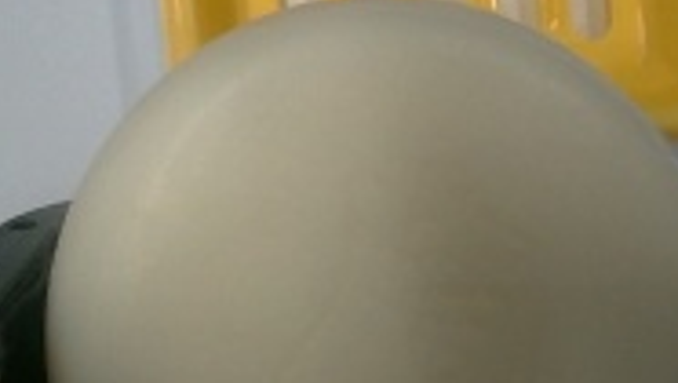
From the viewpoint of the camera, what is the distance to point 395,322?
0.211 feet

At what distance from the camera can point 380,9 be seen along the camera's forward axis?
0.231ft

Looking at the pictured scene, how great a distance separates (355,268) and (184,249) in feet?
0.046

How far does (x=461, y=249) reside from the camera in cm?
6.5

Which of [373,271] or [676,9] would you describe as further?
[676,9]

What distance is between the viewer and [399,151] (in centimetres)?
6.4

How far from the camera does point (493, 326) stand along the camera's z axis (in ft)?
0.215

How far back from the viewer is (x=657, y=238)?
0.070m

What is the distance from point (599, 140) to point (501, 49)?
1.1 cm

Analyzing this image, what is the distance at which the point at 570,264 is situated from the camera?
6.7cm

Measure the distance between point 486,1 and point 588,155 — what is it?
0.135 metres

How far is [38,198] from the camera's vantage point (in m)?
0.190

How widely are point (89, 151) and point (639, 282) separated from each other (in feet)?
0.497

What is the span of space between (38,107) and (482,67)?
150 millimetres

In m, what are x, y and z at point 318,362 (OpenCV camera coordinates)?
(-0.002, 0.014, 0.064)

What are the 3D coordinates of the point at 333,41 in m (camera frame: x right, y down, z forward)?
(-0.001, -0.013, 0.067)

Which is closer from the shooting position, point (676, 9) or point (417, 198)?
point (417, 198)

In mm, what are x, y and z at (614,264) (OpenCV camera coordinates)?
(23, 6, 68)

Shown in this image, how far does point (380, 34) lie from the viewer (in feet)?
0.223

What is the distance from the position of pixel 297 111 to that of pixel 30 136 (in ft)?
0.473
